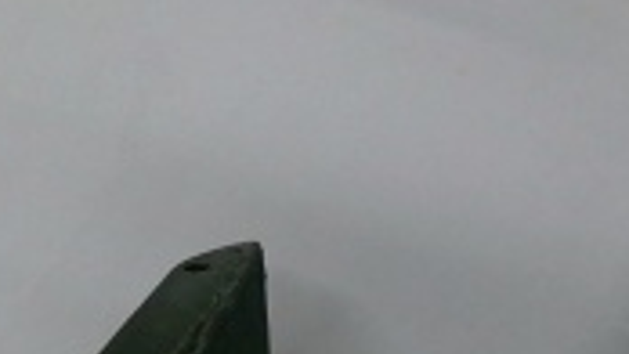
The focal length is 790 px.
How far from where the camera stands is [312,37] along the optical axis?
0.145 meters

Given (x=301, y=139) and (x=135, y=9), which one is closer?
(x=301, y=139)

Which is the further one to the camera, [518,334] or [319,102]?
[319,102]

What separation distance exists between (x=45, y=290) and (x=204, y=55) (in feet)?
0.162

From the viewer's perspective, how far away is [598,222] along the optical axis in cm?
11.6

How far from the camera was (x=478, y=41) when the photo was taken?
14.1 centimetres

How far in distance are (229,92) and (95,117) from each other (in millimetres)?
22

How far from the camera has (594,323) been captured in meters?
0.106

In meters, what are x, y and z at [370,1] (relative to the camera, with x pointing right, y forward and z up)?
(0.011, 0.149, 0.032)

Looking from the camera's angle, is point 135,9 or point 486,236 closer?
point 486,236

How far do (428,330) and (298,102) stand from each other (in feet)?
0.155

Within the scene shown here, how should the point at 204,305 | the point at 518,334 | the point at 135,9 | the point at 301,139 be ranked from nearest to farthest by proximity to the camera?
1. the point at 204,305
2. the point at 518,334
3. the point at 301,139
4. the point at 135,9

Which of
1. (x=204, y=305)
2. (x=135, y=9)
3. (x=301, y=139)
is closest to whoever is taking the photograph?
(x=204, y=305)

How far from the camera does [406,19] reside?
0.477 ft

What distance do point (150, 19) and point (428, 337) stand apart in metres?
0.080

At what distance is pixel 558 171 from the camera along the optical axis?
0.402 ft

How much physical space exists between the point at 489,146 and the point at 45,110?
2.92 inches

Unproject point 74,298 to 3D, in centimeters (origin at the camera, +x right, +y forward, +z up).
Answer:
(-3.4, 11.8, -1.8)

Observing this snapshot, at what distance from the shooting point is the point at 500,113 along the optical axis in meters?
0.131

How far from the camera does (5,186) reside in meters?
0.132

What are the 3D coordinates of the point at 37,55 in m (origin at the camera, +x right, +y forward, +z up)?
(-0.047, 0.148, 0.020)

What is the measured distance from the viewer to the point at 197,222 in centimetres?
12.4
